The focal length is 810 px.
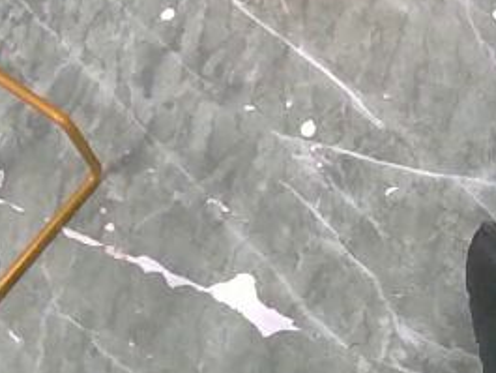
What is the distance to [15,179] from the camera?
36.3 centimetres

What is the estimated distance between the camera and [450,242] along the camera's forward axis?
1.071 ft

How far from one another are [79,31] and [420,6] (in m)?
0.165

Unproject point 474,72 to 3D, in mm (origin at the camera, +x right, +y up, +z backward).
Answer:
(101, 51, -357)

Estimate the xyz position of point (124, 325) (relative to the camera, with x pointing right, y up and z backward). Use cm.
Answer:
(-5.0, -5.5, -33.0)

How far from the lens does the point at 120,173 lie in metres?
0.358

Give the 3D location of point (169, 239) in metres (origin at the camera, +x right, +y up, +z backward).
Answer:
(-0.033, -0.022, -0.343)

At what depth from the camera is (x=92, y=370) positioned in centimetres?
32.4

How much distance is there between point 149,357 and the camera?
0.323 meters

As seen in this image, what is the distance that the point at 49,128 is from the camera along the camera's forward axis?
37.2 cm

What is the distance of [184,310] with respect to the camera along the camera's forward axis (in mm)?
329

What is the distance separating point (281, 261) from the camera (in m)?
0.333

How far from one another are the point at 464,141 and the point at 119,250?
15.4cm

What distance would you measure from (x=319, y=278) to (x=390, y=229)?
0.036 metres

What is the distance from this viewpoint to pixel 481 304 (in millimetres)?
141
